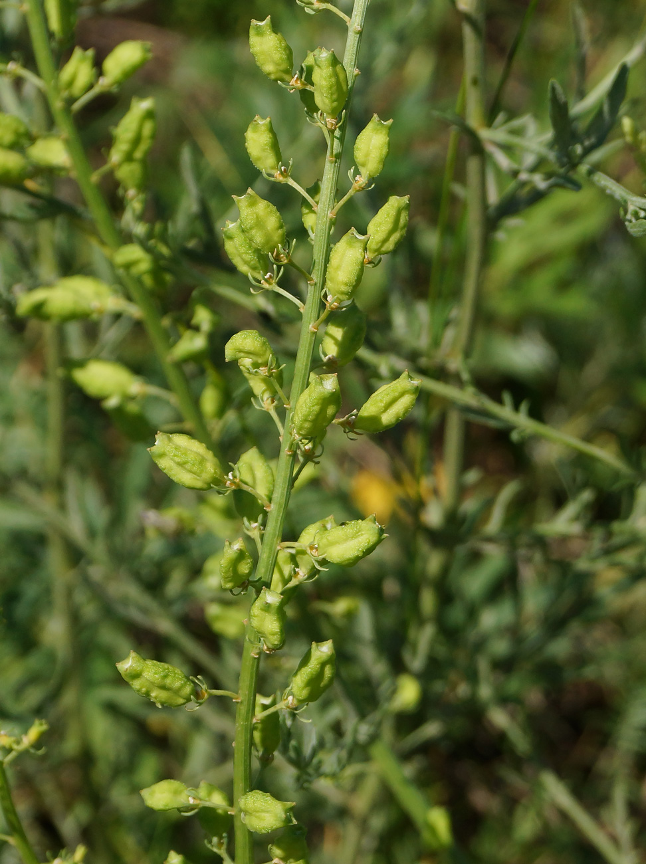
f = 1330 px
please estimate depth for the green stem @ x=106, y=218
Roughly is fine. 0.20 metres
what's the real distance the green stem @ x=106, y=218 to the green seed pod @ x=156, y=682
Roughly is fine. 0.07 metres
I'd like the distance from the camera to the green seed pod @ x=156, y=682. Roughly is fine. 0.16 metres
